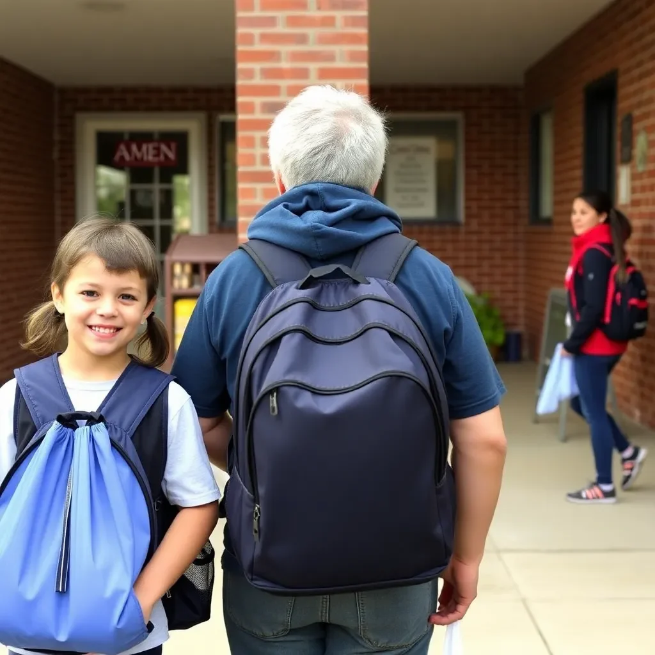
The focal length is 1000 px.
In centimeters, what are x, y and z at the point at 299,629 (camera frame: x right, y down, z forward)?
(-5, 56, 186)

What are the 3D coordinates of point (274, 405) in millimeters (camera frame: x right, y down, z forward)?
(-84, 123, 1582)

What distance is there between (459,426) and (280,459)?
50 centimetres

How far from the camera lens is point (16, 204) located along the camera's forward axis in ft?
33.1

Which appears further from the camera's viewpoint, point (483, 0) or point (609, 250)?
point (483, 0)

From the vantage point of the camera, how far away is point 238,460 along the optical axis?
175cm

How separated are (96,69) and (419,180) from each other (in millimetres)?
3831

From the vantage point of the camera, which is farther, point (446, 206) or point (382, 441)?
point (446, 206)

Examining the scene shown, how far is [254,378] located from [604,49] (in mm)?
7275

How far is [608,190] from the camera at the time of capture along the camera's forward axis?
8.56 metres

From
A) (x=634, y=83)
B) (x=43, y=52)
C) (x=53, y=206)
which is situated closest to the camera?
(x=634, y=83)

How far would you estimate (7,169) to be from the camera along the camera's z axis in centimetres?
983

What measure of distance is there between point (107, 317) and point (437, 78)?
9836mm

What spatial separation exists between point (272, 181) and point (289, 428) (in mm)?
3288

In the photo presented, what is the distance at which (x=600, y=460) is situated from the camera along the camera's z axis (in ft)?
17.4

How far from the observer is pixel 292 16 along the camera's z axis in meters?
4.75

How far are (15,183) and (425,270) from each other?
29.4ft

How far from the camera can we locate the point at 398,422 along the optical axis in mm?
1596

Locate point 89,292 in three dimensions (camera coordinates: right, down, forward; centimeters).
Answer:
(-45, -7, 188)

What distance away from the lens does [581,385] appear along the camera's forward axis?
5371 millimetres

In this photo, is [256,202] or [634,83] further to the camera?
[634,83]

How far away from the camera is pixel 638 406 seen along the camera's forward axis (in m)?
7.38

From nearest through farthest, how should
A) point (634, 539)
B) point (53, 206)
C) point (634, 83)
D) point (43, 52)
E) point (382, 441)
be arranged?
1. point (382, 441)
2. point (634, 539)
3. point (634, 83)
4. point (43, 52)
5. point (53, 206)
